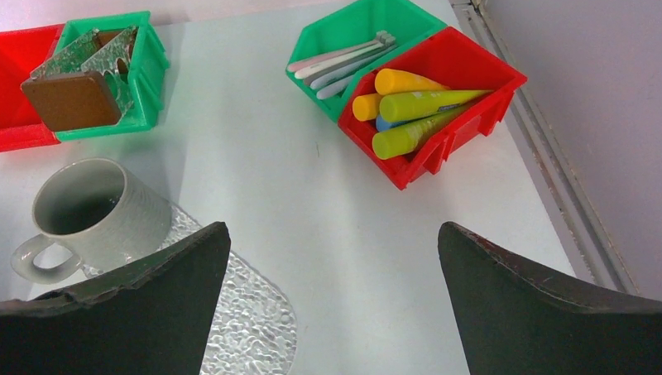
What's the spatial distance between the surface at (x=467, y=59) and the surface at (x=239, y=252), in cm?
Answer:
34.8 cm
The surface at (x=308, y=172) — depth, in cm?
Answer:
44.0 cm
What's the z-distance of the surface at (x=467, y=59) from the camera, in cm?
Answer:
42.1 cm
How much is the distance from the surface at (x=130, y=329) to the surface at (x=250, y=278), in cm?
Answer:
30.7 cm
Which has the larger depth value, the surface at (x=250, y=278) or the surface at (x=130, y=329)?
Answer:
The surface at (x=250, y=278)
how far is it the surface at (x=291, y=165) to the surface at (x=308, y=172)
Use cm.
Answer:
2.4 cm
Could you estimate how far the surface at (x=239, y=252) is from the camera, in cm?
Answer:
39.4 cm
